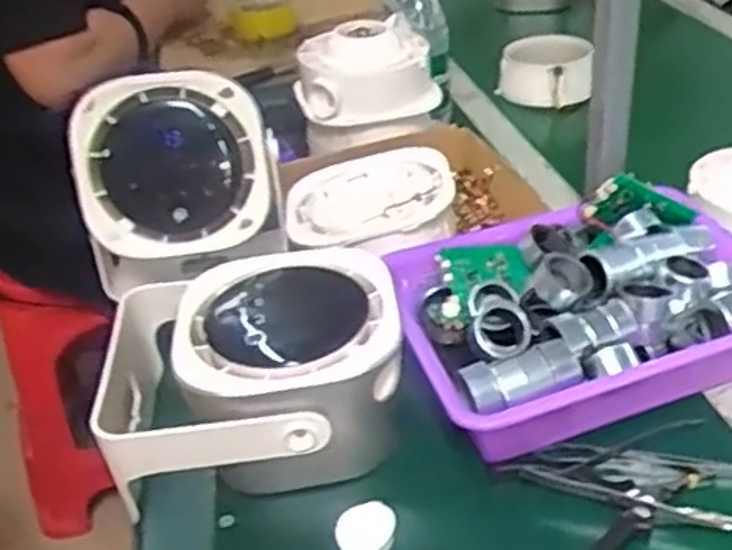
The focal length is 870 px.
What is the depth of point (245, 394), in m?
0.538
